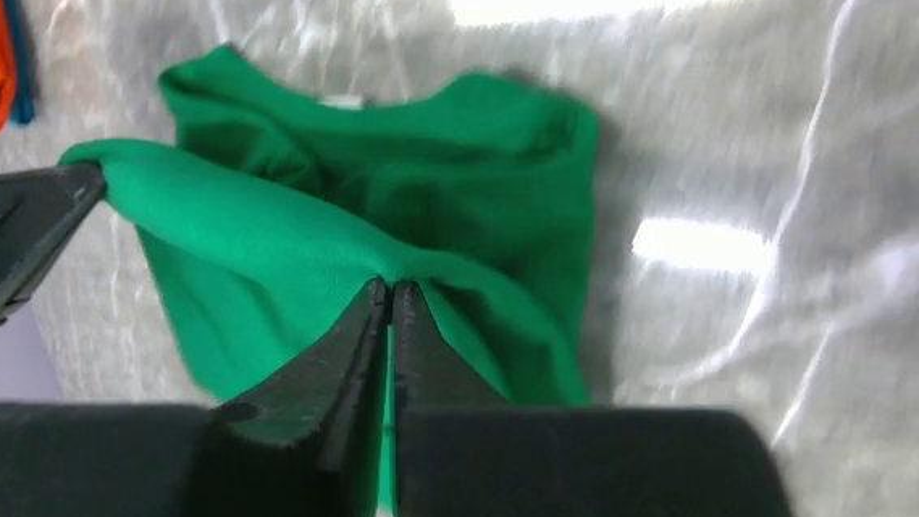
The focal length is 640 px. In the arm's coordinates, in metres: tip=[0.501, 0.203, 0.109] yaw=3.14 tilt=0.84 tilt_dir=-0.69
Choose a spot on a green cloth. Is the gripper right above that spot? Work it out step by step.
Green cloth: at (504, 184)
Where the gripper would land: (561, 200)
Gap right in the picture ≈ -0.019 m
Gap up in the picture ≈ 0.002 m
Picture right, in the arm's axes = (cos(yaw), sin(yaw)) = (cos(3.14), sin(3.14)) = (-1.000, 0.002)
Picture up, in the arm's axes = (-sin(yaw), cos(yaw)) = (-0.002, -1.000)
Move = gap right × picture right + gap up × picture up = -0.019 × (-1.000, 0.002) + 0.002 × (-0.002, -1.000) = (0.019, -0.002) m
Target = tip + move = (0.501, 0.203) + (0.019, -0.002) = (0.520, 0.201) m
Length of the move = √(0.019² + (-0.002)²) = 0.019 m
Lined up (within 0.02 m)? 0.019 < 0.02, so yes
